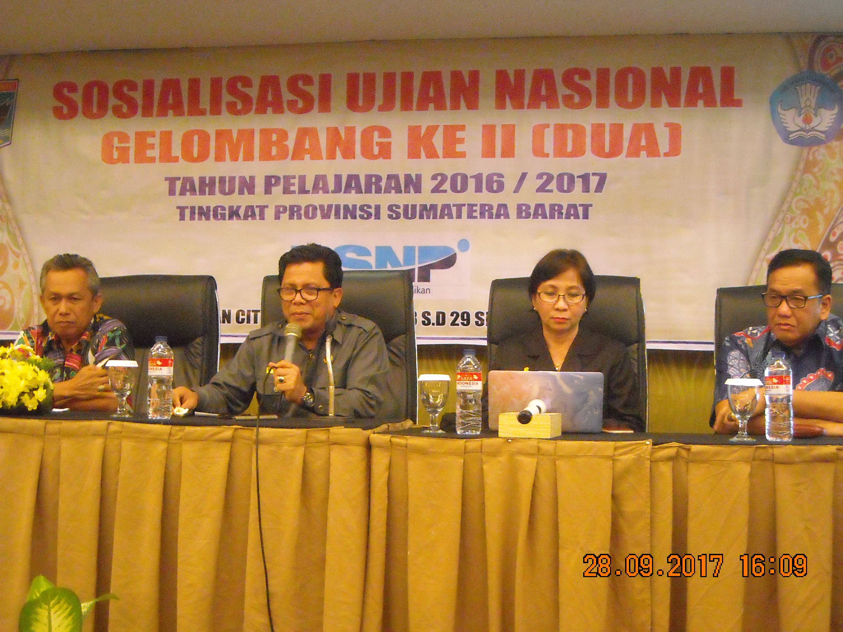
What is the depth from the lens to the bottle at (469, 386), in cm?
390.0
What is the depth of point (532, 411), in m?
3.825
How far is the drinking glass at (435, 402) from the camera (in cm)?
400.0
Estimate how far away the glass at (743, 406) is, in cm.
369.0
